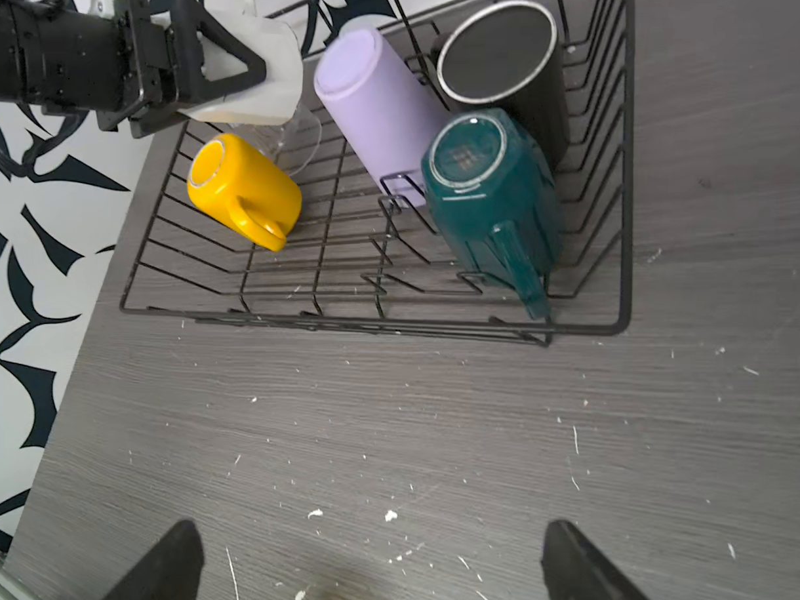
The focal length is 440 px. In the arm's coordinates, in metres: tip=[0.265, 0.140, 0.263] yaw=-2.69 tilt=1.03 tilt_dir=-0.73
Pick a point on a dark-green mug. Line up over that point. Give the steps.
Dark-green mug: pixel (487, 172)
Spot straight below the gripper: (587, 529)
Error right in the image ≈ 0.002 m
Error up in the image ≈ 0.168 m
Image right, in the arm's axes = (cos(yaw), sin(yaw)) = (cos(-2.69), sin(-2.69)) = (-0.900, -0.436)
Image up, in the arm's axes = (-sin(yaw), cos(yaw)) = (0.436, -0.900)
Move = error right · image right + error up · image up = 0.002 · (-0.900, -0.436) + 0.168 · (0.436, -0.900) = (0.071, -0.152) m
New position = tip + move = (0.265, 0.140) + (0.071, -0.152) = (0.336, -0.012) m
Distance to move = √(0.071² + (-0.152)²) = 0.168 m
Lined up before moving (within 0.02 m)? 0.168 ≥ 0.02, so no
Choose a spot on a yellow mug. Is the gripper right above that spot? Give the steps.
Yellow mug: pixel (242, 191)
Spot straight below the gripper: (587, 529)
Error right in the image ≈ -0.242 m
Error up in the image ≈ 0.269 m
Image right, in the arm's axes = (cos(yaw), sin(yaw)) = (cos(-2.69), sin(-2.69)) = (-0.900, -0.436)
Image up, in the arm's axes = (-sin(yaw), cos(yaw)) = (0.436, -0.900)
Move = error right · image right + error up · image up = -0.242 · (-0.900, -0.436) + 0.269 · (0.436, -0.900) = (0.335, -0.137) m
New position = tip + move = (0.265, 0.140) + (0.335, -0.137) = (0.600, 0.003) m
Distance to move = √(0.335² + (-0.137)²) = 0.362 m
Lined up (within 0.02 m)? 0.362 ≥ 0.02, so no
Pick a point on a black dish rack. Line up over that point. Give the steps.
Black dish rack: pixel (364, 273)
Spot straight below the gripper: (587, 529)
Error right in the image ≈ -0.169 m
Error up in the image ≈ 0.214 m
Image right, in the arm's axes = (cos(yaw), sin(yaw)) = (cos(-2.69), sin(-2.69)) = (-0.900, -0.436)
Image up, in the arm's axes = (-sin(yaw), cos(yaw)) = (0.436, -0.900)
Move = error right · image right + error up · image up = -0.169 · (-0.900, -0.436) + 0.214 · (0.436, -0.900) = (0.245, -0.119) m
New position = tip + move = (0.265, 0.140) + (0.245, -0.119) = (0.510, 0.021) m
Distance to move = √(0.245² + (-0.119)²) = 0.272 m
Lined up before moving (within 0.02 m)? 0.272 ≥ 0.02, so no
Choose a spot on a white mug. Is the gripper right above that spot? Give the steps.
White mug: pixel (264, 103)
Spot straight below the gripper: (587, 529)
Error right in the image ≈ -0.169 m
Error up in the image ≈ 0.294 m
Image right, in the arm's axes = (cos(yaw), sin(yaw)) = (cos(-2.69), sin(-2.69)) = (-0.900, -0.436)
Image up, in the arm's axes = (-sin(yaw), cos(yaw)) = (0.436, -0.900)
Move = error right · image right + error up · image up = -0.169 · (-0.900, -0.436) + 0.294 · (0.436, -0.900) = (0.280, -0.191) m
New position = tip + move = (0.265, 0.140) + (0.280, -0.191) = (0.545, -0.051) m
Distance to move = √(0.280² + (-0.191)²) = 0.339 m
Lined up (within 0.02 m)? 0.339 ≥ 0.02, so no
